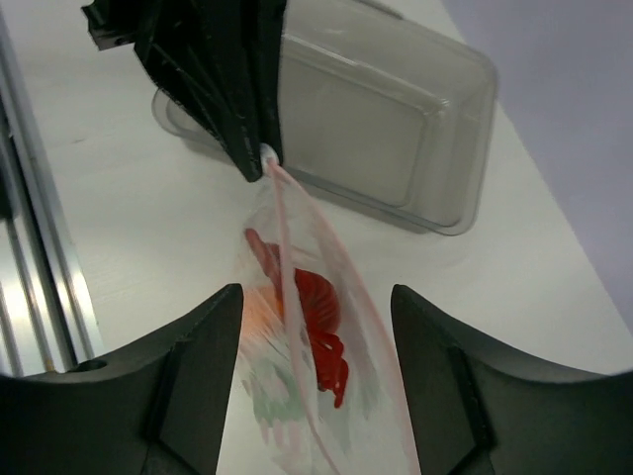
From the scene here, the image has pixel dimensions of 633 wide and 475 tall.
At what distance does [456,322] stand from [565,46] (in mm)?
621

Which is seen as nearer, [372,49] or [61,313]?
[61,313]

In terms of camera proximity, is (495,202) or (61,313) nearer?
(61,313)

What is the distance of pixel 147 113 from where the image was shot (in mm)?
537

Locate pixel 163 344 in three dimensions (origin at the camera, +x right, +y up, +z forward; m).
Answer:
(-0.035, -0.023, 0.087)

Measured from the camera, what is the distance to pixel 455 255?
577mm

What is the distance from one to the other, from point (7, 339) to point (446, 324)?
0.512m

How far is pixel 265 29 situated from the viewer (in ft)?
0.553

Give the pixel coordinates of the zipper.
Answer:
(284, 230)

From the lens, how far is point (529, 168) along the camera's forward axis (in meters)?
0.655

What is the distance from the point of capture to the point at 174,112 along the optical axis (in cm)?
46.6

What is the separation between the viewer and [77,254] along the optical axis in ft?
1.542

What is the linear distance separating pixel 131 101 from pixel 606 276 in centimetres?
76.5

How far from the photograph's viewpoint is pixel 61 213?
0.480 meters

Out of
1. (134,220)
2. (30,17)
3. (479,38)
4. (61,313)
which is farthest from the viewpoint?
(479,38)

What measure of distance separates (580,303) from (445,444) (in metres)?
0.638

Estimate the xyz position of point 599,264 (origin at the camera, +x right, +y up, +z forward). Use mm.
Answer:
(447, -37, 612)

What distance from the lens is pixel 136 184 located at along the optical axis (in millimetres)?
507
